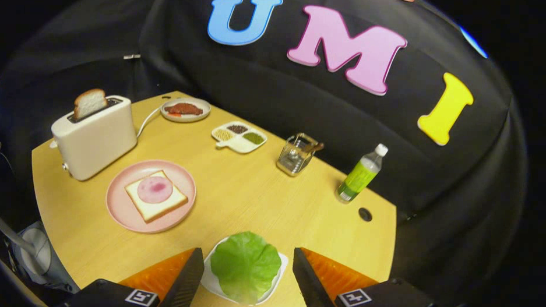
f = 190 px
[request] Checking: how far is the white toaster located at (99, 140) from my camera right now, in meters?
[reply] 0.307 m
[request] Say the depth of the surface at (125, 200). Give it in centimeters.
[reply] 31.1 cm
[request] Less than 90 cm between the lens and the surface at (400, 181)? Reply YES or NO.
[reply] YES
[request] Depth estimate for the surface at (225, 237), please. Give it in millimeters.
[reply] 326 mm
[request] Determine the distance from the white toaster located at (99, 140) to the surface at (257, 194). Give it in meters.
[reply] 0.420 m
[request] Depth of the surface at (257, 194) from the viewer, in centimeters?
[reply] 44.5 cm
